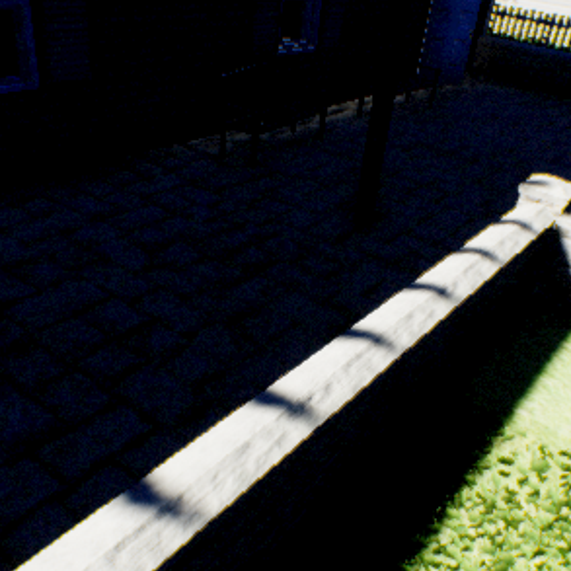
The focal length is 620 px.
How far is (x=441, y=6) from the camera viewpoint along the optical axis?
42.6 feet

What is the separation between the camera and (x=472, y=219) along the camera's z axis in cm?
745

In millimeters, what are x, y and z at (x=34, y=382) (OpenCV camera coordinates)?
(-1678, 666, 4214)

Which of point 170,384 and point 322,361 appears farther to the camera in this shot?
point 170,384

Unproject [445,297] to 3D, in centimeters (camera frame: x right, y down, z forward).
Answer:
(107, 9, 410)

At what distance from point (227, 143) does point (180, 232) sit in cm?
299

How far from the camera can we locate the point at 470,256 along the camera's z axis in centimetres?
460

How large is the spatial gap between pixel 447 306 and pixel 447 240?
2.96 m

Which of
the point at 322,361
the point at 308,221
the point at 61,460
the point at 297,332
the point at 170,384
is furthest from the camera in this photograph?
the point at 308,221

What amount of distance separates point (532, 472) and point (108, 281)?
3.68 metres

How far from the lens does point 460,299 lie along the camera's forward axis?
13.7ft

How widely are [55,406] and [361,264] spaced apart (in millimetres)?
3235

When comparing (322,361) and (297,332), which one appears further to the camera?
(297,332)

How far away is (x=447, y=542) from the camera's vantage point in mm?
3446

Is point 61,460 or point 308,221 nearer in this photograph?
point 61,460

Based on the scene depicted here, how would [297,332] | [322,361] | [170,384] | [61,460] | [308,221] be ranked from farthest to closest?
[308,221] → [297,332] → [170,384] → [61,460] → [322,361]

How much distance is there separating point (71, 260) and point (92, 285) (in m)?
0.50

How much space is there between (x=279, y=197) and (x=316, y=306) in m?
2.38

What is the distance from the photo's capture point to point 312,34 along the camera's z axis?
10.2m

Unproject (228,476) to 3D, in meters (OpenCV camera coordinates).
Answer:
(-0.24, 0.81, 2.60)

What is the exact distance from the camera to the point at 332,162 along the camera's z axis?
8.70m

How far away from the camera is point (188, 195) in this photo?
23.6 feet

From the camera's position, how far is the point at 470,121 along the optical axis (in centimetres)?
1142
